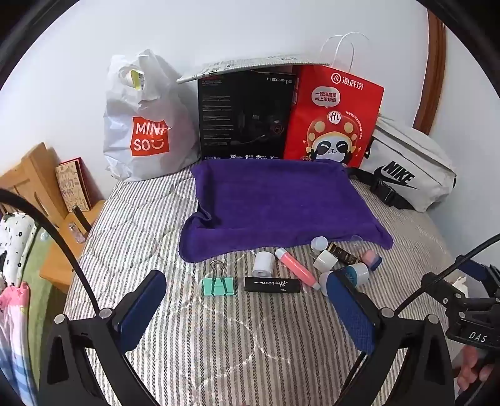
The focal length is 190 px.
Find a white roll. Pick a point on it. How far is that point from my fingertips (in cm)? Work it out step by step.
Where the fingertips would meet: at (246, 266), depth ≈ 13.1 cm
White roll: at (264, 259), depth ≈ 26.4 cm
Ahead = object depth - fingertip depth = 26.4 - 13.1 = 13.3 cm
Right of the fingertips ≈ 2.5 cm
Down from the fingertips ≈ 2.6 cm
Total distance = √(ahead² + right² + down²) = √(13.3² + 2.5² + 2.6²) = 13.8 cm
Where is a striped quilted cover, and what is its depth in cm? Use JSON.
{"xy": [249, 349], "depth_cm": 19.7}
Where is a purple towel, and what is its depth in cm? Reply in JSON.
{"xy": [252, 203], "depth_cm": 36.9}
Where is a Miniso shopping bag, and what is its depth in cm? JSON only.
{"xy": [150, 136], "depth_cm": 32.1}
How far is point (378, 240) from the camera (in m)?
0.313
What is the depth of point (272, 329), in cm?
21.7
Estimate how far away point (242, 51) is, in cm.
34.6
